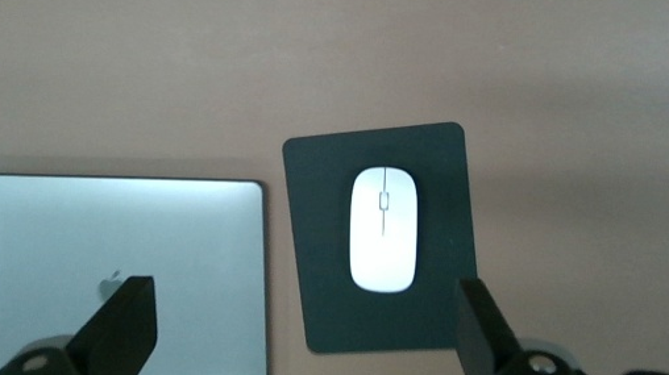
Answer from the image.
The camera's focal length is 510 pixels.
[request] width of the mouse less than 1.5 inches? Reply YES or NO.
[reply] NO
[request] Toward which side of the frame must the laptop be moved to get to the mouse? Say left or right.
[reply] right
